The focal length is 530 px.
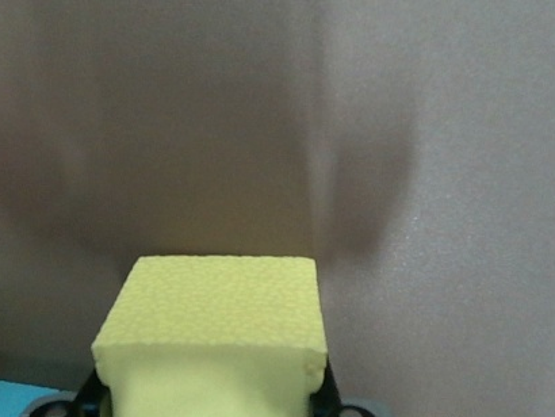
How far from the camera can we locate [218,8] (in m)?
0.154

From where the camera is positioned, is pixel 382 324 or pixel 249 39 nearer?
pixel 249 39

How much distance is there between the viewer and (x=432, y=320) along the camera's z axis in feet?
0.596

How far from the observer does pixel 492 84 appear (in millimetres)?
156

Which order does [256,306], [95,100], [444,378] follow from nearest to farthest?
[256,306] → [95,100] → [444,378]

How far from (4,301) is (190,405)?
104mm

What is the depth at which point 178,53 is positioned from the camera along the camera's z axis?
15.9cm

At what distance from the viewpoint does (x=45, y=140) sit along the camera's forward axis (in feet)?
0.564

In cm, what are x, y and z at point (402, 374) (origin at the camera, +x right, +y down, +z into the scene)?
(4.4, 5.8, 18.9)

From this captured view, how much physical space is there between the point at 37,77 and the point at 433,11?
125mm

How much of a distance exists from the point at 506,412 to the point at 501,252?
6.1 centimetres

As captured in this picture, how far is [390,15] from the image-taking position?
0.497ft

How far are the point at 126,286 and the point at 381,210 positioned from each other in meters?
0.083

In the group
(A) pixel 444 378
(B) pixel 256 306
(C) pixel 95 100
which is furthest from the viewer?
(A) pixel 444 378

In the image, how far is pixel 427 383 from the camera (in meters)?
0.190

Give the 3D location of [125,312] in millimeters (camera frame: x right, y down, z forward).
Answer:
(-41, 28, 139)

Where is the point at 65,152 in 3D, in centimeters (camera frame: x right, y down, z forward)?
(-7.2, -1.9, 17.3)

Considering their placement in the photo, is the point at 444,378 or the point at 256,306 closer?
the point at 256,306

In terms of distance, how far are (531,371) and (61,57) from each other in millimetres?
189

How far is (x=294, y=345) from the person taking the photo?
0.416 feet

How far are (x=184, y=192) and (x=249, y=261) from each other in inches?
1.24

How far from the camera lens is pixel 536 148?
161 mm

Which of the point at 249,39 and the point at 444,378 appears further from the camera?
the point at 444,378
